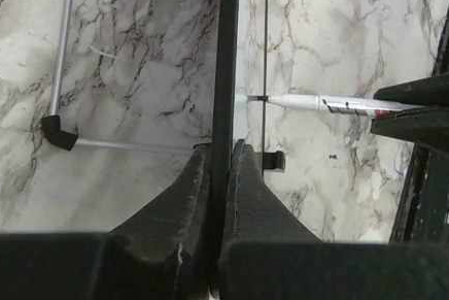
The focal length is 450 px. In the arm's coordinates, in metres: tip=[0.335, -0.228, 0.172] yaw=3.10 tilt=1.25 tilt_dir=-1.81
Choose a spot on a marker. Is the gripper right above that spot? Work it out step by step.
Marker: at (356, 106)
Going straight down, the gripper lands at: (99, 198)
Error right in the image ≈ 0.109 m
Error up in the image ≈ 0.046 m
Image right, in the arm's axes = (cos(yaw), sin(yaw)) = (cos(3.10), sin(3.10)) = (-0.999, 0.042)
Image up, in the arm's axes = (-sin(yaw), cos(yaw)) = (-0.042, -0.999)
Move = error right × image right + error up × image up = 0.109 × (-0.999, 0.042) + 0.046 × (-0.042, -0.999) = (-0.111, -0.041) m
New position = tip + move = (0.335, -0.228) + (-0.111, -0.041) = (0.224, -0.269) m
Length of the move = √((-0.111)² + (-0.041)²) = 0.118 m
Lined up (within 0.02 m)? 0.118 ≥ 0.02, so no
